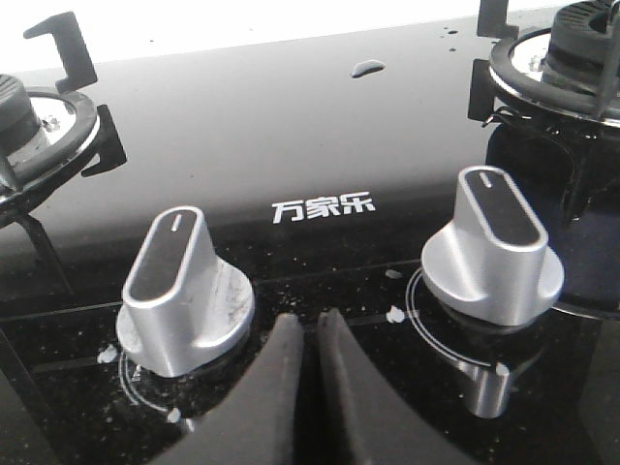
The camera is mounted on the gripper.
Is it the case that pixel (167, 33) is closer to the camera than pixel (591, 396)? (Y/N)
N
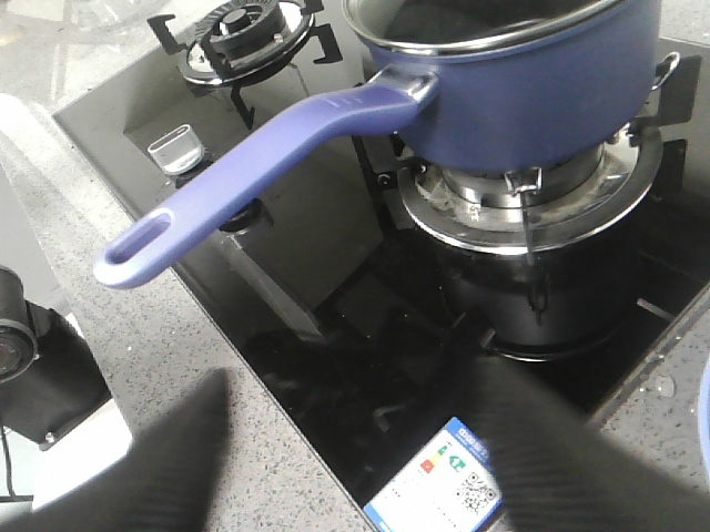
Is it the case that pixel (678, 17) is closer to the camera than pixel (378, 244)? (Y/N)
N
